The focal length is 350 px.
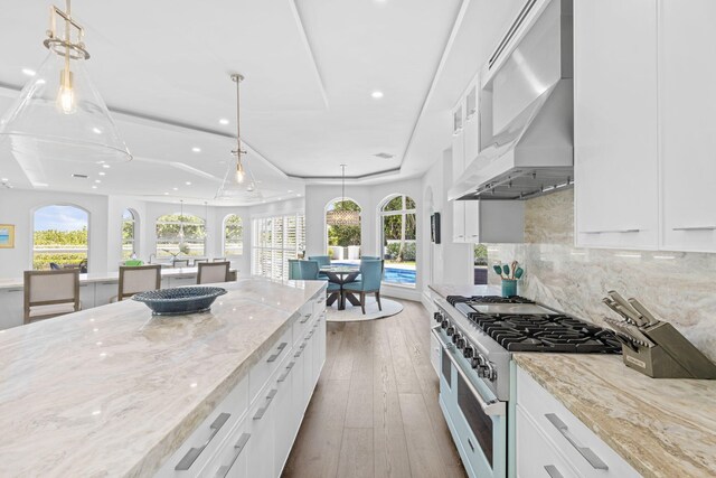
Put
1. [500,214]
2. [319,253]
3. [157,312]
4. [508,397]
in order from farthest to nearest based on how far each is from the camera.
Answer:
[319,253] > [500,214] > [157,312] > [508,397]

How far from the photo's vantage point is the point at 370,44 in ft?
8.19

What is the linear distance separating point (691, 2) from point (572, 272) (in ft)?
4.65

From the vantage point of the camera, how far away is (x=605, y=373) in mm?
1147

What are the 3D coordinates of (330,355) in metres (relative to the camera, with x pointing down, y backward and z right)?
(1.31, -3.92, -0.31)

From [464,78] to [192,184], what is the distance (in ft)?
22.9

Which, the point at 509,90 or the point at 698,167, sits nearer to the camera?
the point at 698,167

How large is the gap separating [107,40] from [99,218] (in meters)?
9.05

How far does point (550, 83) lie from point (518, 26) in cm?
54

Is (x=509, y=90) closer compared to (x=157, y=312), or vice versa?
(x=157, y=312)

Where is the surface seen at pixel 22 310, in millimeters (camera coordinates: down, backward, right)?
(747, -3615, -3494)

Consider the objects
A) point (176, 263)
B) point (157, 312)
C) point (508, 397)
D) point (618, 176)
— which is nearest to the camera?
point (618, 176)

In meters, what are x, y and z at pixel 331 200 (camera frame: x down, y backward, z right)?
(-0.91, -8.31, -0.63)

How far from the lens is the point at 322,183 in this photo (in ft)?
26.1

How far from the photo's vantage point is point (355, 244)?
8.56m

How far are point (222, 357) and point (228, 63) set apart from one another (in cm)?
231

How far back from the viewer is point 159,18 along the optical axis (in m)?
2.06

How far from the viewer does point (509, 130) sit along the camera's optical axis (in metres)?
2.10

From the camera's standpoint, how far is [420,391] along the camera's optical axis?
118 inches

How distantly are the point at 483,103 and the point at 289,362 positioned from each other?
228 cm

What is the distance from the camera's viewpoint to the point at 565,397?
3.22 feet

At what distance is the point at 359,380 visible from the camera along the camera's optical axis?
3232 mm

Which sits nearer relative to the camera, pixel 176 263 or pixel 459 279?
pixel 459 279
